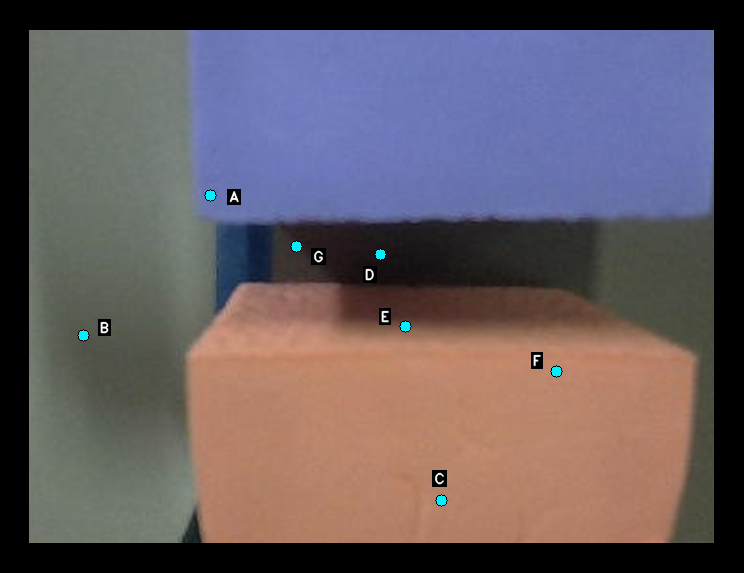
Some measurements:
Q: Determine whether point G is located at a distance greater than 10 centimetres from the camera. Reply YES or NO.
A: YES.
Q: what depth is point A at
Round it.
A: 10 centimetres.
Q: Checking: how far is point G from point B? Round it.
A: 4 centimetres.
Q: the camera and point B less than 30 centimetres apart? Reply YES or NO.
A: YES.
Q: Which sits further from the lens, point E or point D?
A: Point D.
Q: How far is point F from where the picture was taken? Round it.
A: 11 centimetres.
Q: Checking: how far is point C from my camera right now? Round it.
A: 11 centimetres.
